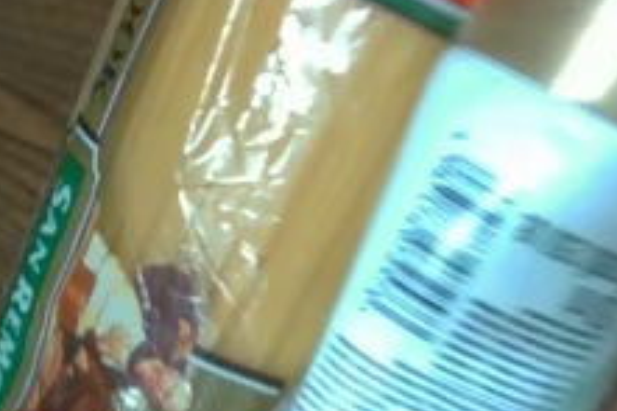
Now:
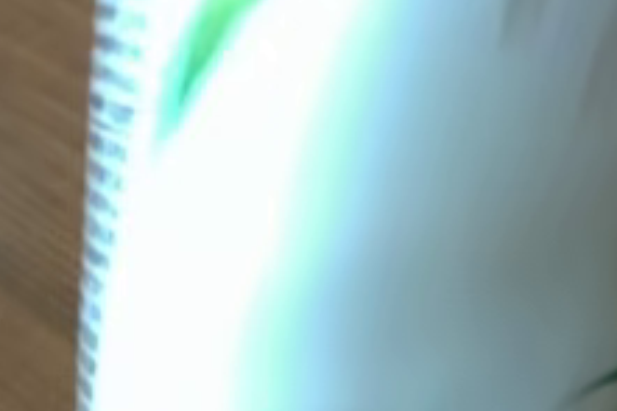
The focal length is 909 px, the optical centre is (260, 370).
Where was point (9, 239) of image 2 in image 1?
out of view
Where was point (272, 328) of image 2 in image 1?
out of view
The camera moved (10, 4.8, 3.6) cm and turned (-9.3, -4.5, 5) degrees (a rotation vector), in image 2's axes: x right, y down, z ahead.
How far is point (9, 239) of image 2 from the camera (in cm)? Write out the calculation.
Match in image 1: out of view, so can't triangulate
Depth ≈ 16.2 cm
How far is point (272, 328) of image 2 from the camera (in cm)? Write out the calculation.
Match in image 1: out of view, so can't triangulate
Depth ≈ 6.6 cm
